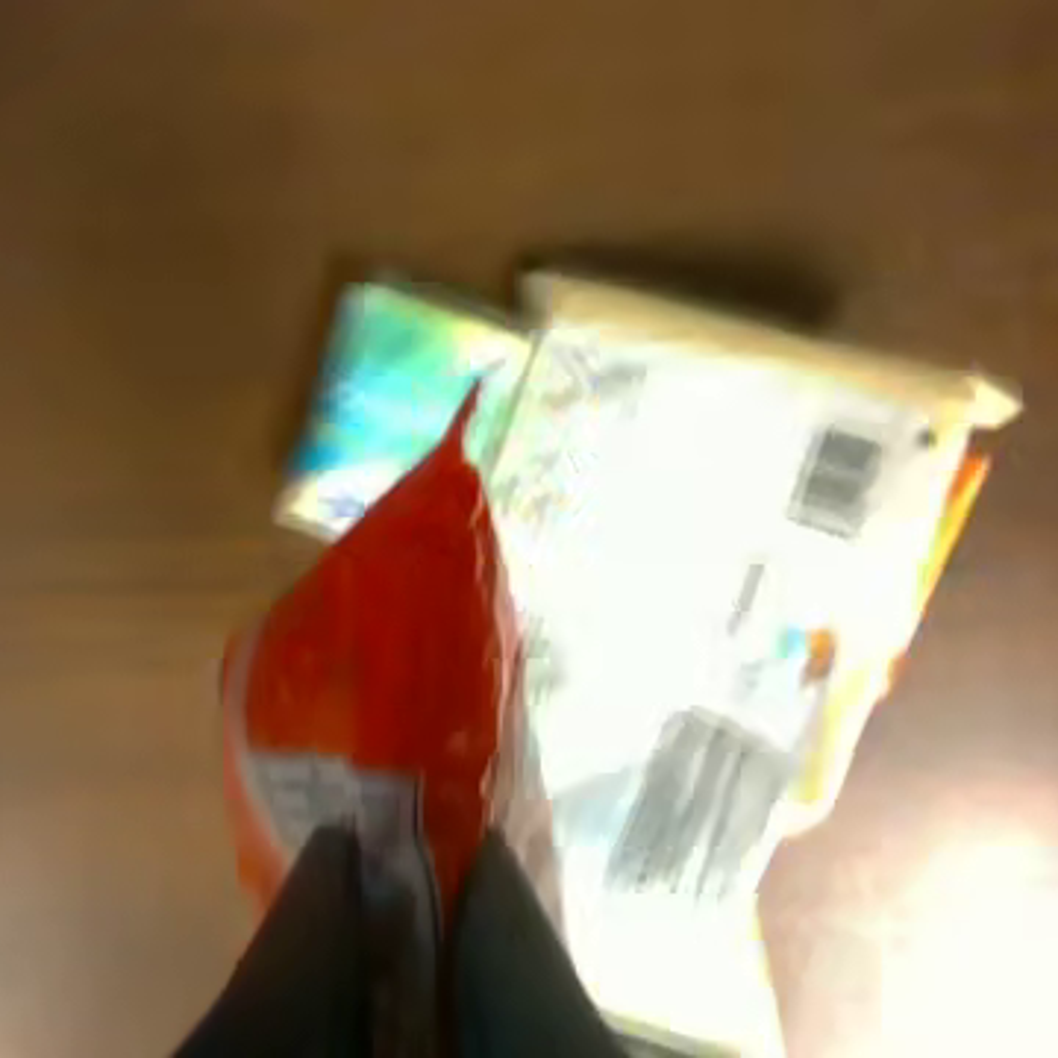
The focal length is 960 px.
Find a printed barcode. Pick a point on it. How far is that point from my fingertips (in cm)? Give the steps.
Where the fingertips would meet: pixel (400, 875), depth ≈ 9.5 cm
Printed barcode: pixel (844, 456), depth ≈ 23.6 cm
Forward = object depth − fingertip depth = 23.6 − 9.5 = 14.1 cm
Right of the fingertips ≈ 11.0 cm
Down from the fingertips ≈ -5.2 cm
Straight-line distance = √(forward² + right² + down²) = √(14.1² + 11.0² + (-5.2)²) = 18.6 cm
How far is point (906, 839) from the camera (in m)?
0.302
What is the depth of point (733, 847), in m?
0.252
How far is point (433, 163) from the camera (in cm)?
30.5
